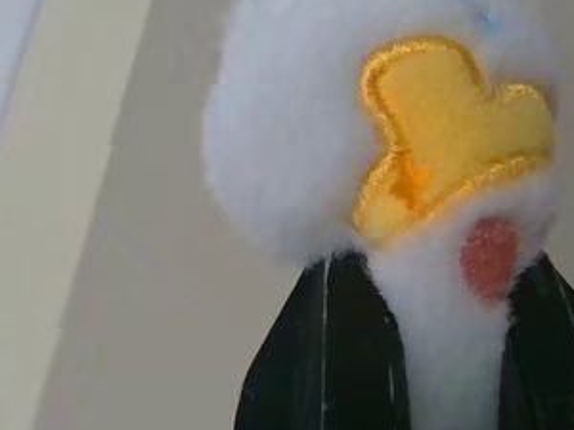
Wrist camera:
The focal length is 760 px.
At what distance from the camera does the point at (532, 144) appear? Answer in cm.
7.2 cm.
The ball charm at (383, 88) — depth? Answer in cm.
7.4 cm.
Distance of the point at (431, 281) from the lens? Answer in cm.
6.8 cm.
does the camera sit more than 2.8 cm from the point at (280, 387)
Yes.
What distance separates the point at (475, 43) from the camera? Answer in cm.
7.5 cm.
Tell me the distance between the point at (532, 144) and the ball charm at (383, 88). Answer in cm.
1.5 cm.
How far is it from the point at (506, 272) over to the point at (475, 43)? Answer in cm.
2.4 cm.
